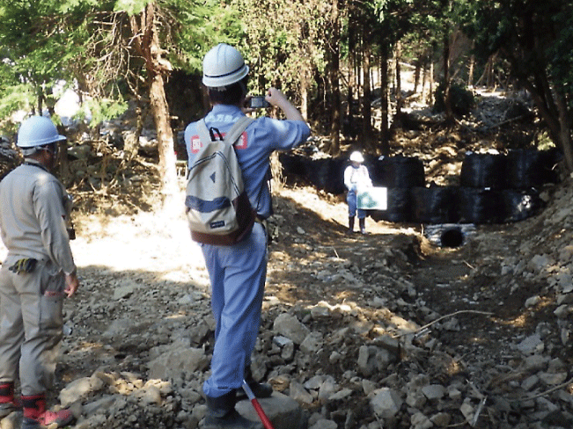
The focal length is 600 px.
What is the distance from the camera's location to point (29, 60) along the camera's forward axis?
29.0 feet

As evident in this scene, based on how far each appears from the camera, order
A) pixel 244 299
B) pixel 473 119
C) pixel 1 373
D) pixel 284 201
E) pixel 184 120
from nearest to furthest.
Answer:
1. pixel 244 299
2. pixel 1 373
3. pixel 284 201
4. pixel 184 120
5. pixel 473 119

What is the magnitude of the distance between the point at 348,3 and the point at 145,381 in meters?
12.1

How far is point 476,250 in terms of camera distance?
950cm

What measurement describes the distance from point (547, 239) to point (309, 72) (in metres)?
5.84

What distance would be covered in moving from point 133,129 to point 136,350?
1162 cm

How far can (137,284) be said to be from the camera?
267 inches

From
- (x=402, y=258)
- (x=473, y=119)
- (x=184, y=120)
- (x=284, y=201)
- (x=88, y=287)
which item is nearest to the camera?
(x=88, y=287)

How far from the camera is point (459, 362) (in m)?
4.62

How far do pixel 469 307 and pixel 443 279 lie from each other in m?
1.34

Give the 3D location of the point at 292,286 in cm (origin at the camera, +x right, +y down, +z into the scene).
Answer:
(7, 83, 691)

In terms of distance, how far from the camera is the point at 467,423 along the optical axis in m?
3.51

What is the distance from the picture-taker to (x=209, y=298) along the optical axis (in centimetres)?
633

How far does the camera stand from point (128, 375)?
4106 mm

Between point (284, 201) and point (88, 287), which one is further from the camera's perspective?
point (284, 201)

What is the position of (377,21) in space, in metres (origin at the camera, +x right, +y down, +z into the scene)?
(2.30, -4.89, 15.20)

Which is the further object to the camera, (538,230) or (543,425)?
(538,230)

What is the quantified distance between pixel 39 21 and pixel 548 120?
923 cm

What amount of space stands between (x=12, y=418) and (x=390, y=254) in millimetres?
6176

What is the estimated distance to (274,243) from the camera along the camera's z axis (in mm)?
9335

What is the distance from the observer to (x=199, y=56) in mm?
10037

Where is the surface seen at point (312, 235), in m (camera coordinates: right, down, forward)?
(0.46, 0.36, 10.39)

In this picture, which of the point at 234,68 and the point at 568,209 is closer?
the point at 234,68
